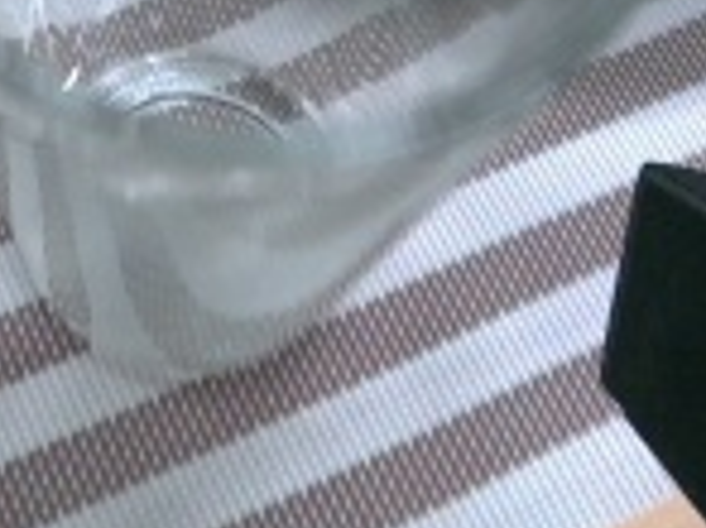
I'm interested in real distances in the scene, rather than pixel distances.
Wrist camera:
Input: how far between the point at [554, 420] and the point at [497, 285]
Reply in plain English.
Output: approx 2.3 centimetres
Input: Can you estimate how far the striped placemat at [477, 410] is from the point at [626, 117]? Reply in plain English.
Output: About 6.0 centimetres.
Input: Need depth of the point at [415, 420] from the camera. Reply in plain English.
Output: Around 17.6 centimetres.
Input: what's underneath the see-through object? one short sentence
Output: It is over a striped woven mat.
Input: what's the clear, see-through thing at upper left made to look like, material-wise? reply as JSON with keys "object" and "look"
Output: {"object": "glass-like vessel", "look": "transparent"}
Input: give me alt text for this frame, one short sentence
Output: A close-up of a clear glass-like vessel over a brown and white striped woven mat, with a black object at the right edge.
